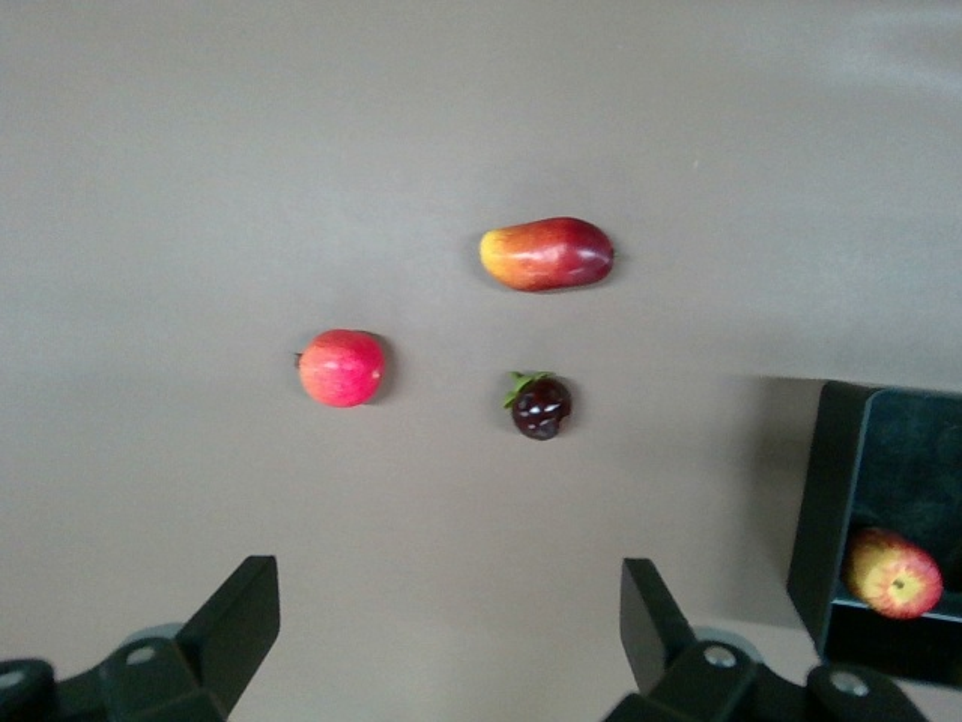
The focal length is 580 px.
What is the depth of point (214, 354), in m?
0.63
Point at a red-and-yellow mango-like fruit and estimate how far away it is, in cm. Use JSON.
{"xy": [547, 254], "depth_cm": 51.3}
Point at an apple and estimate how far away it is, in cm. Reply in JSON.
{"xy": [895, 572], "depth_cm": 49.7}
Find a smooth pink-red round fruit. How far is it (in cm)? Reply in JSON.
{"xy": [340, 369], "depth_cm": 54.4}
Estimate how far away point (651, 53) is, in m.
0.53
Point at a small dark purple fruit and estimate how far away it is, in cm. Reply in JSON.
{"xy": [541, 405], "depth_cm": 53.9}
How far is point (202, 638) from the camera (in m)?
0.11
